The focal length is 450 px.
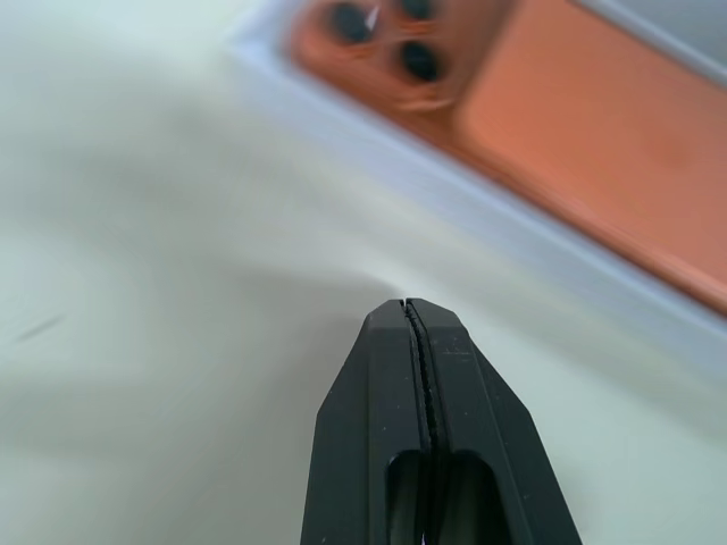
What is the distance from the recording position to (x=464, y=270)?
0.119m

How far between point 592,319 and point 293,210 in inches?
3.38

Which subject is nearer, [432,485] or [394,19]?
[432,485]

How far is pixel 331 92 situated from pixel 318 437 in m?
0.093

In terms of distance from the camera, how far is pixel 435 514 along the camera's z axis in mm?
63

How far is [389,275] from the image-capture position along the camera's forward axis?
4.51 inches

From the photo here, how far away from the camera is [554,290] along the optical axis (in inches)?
4.82

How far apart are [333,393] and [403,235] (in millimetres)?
60

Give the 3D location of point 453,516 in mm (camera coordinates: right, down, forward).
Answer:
(12, 33, 61)

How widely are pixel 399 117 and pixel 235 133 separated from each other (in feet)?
0.140

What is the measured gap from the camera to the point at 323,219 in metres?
0.115

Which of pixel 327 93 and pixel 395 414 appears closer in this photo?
pixel 395 414

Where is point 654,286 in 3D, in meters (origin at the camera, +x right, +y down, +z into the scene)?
(0.077, 0.003, 0.118)

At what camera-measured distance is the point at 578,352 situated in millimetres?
119

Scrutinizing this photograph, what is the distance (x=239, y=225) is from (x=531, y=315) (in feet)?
0.260

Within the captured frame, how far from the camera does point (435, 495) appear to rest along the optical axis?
0.201 feet

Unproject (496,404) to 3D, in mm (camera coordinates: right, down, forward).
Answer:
(19, 19, 64)

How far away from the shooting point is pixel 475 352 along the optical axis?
7.2 cm

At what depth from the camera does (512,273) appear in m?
0.122

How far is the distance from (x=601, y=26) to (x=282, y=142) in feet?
0.306
